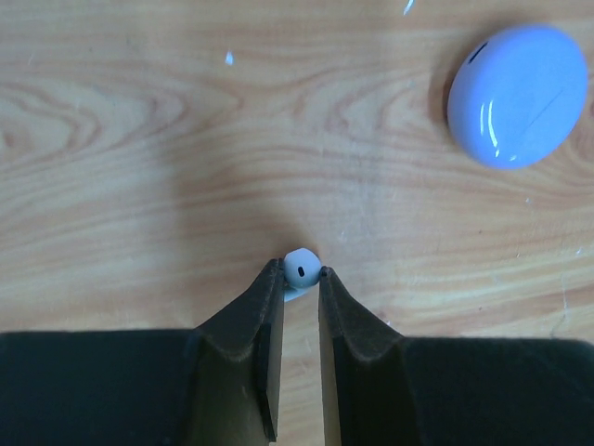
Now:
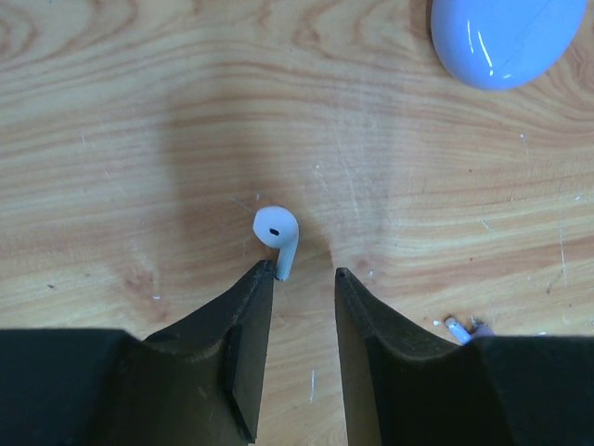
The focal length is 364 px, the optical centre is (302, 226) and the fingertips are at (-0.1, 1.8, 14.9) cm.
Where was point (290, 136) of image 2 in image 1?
[318, 208]
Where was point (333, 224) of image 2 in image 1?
[355, 282]
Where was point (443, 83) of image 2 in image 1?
[456, 158]
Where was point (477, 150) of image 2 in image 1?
[486, 213]
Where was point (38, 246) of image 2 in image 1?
[88, 309]
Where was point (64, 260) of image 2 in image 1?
[110, 320]
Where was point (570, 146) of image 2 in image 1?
[571, 207]
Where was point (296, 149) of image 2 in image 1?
[323, 219]
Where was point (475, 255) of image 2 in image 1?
[484, 304]
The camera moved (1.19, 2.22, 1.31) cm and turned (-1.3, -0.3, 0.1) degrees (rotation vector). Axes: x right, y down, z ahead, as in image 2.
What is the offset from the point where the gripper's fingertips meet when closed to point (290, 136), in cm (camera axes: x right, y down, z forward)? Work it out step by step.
Match in image 1: (318, 208)
Lens distortion: small
Without the rotation = (318, 208) rotated by (1.3, 0.3, -0.1) degrees = (320, 200)
Parallax in y = 200 - 136 = 64 px
Pixels from centre = 200 - 226 = -26 px
Depth = (focal length * move down - pixels from centre * move ahead) / parallax = (364 * 2.22 - (-26) * 1.31) / 64 = (808.08 - (-34.06)) / 64 = 842.14 / 64 = 13.2 cm
Right of the camera = (x - centre x) * depth / focal length = (290 - 302) * 13.2 / 364 = -0.4 cm
Down from the camera = (y - centre y) * depth / focal length = (136 - 226) * 13.2 / 364 = -3.3 cm
Offset = (right, down, depth) - fingertips = (-0.4, -3.3, 13.2) - (-0.1, 1.8, 14.9) = (-0.3, -5.1, -1.7) cm
Between the fingers? no
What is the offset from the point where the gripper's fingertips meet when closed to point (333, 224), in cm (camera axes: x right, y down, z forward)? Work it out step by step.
Match in image 1: (355, 282)
Lens distortion: small
Without the rotation = (355, 282) rotated by (1.3, 0.3, -0.1) degrees = (357, 274)
Parallax in y = 274 - 224 = 50 px
Pixels from centre = 274 - 226 = 48 px
Depth = (focal length * move down - pixels from centre * move ahead) / parallax = (364 * 2.22 - 48 * 1.31) / 50 = (808.08 - 62.88) / 50 = 745.2 / 50 = 14.9 cm
Right of the camera = (x - centre x) * depth / focal length = (333 - 302) * 14.9 / 364 = 1.3 cm
Down from the camera = (y - centre y) * depth / focal length = (224 - 226) * 14.9 / 364 = -0.1 cm
Offset = (right, down, depth) - fingertips = (1.3, -0.1, 14.9) - (-0.1, 1.8, 14.9) = (1.4, -1.9, 0.0) cm
Between the fingers? maybe
